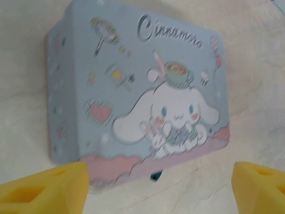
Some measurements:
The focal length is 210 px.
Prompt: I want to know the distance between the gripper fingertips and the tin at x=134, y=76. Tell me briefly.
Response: Distance from the fingertips to the tin at x=134, y=76: 8.1 cm.

